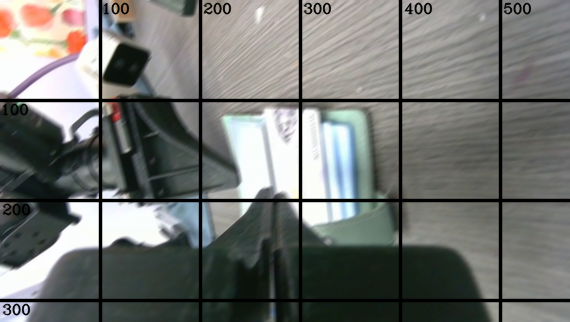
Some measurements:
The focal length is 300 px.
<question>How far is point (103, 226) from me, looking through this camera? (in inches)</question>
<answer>27.0</answer>
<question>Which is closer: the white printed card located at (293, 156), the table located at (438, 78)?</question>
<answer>table</answer>
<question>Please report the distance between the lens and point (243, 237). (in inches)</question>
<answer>3.4</answer>
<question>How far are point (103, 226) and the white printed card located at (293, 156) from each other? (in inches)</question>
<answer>26.8</answer>
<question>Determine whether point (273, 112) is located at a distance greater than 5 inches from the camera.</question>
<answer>Yes</answer>
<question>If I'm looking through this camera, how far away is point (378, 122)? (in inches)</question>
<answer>5.4</answer>
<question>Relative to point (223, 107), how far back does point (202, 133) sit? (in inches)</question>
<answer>2.5</answer>
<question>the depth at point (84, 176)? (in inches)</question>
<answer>10.9</answer>
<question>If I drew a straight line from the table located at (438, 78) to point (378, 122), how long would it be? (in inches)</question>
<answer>1.3</answer>
